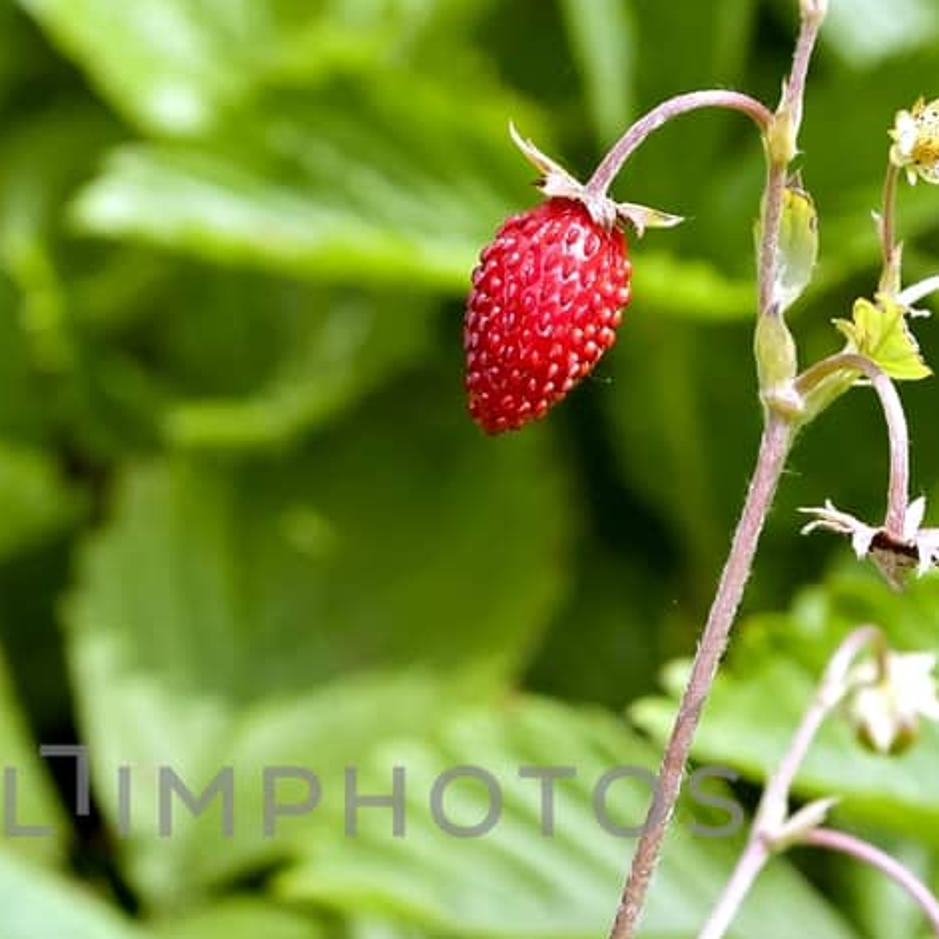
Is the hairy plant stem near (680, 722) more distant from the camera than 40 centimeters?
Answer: no
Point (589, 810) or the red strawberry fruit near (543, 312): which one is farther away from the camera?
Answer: point (589, 810)
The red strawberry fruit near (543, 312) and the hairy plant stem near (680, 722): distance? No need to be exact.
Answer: around 3 centimeters
